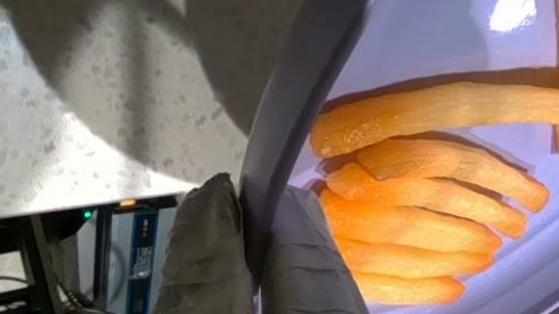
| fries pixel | [425, 193] |
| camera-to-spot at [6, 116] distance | 19.6 cm |
